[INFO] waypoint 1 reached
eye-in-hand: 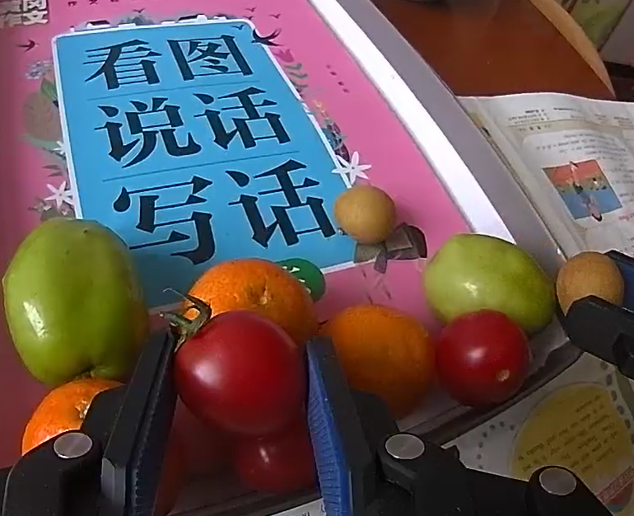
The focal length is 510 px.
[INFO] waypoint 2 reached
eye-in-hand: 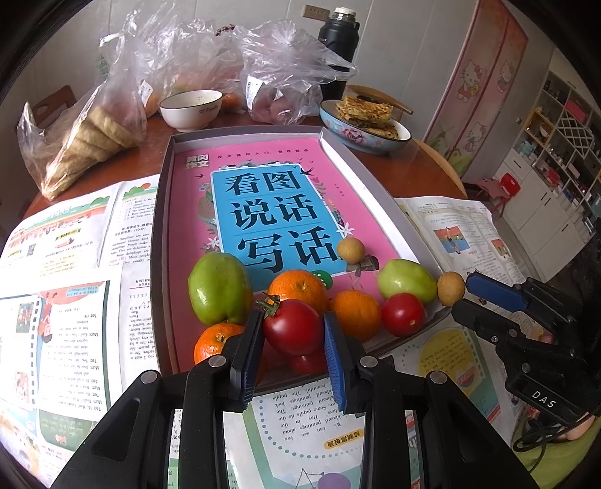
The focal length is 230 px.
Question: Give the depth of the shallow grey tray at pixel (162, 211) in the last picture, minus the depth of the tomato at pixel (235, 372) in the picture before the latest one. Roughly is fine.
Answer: 3 inches

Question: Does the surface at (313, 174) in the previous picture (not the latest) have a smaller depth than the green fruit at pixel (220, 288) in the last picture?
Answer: Nope

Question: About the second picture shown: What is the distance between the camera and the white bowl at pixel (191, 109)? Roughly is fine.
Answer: 11 inches

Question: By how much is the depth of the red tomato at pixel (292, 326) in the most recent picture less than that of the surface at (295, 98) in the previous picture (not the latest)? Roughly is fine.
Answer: 5 inches

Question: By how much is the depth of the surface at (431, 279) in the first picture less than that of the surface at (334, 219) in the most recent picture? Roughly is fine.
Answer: 2 inches

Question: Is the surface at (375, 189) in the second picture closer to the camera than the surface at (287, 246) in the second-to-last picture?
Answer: Nope

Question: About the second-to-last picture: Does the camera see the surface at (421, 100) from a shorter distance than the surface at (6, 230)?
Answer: Nope

